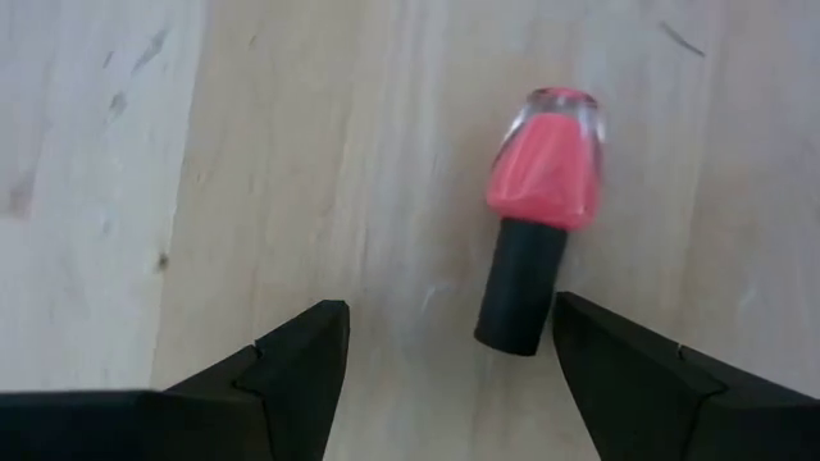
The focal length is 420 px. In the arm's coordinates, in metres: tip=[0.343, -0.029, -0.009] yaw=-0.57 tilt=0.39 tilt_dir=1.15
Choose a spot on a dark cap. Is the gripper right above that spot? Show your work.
Dark cap: pixel (519, 288)
Going straight down, the gripper lands at: (451, 306)
Error right in the picture ≈ 0.016 m
Error up in the picture ≈ 0.007 m
Picture right, in the arm's axes = (cos(yaw), sin(yaw)) = (cos(-0.57), sin(-0.57)) = (0.842, -0.540)
Picture up, in the arm's axes = (-sin(yaw), cos(yaw)) = (0.540, 0.842)
Move = error right * picture right + error up * picture up = 0.016 * (0.842, -0.540) + 0.007 * (0.540, 0.842) = (0.017, -0.003) m
New position = tip + move = (0.343, -0.029) + (0.017, -0.003) = (0.360, -0.032) m
Distance to move = sqrt(0.017^2 + (-0.003)^2) = 0.017 m
Lined up (within 0.02 m)? 0.017 < 0.02, so yes
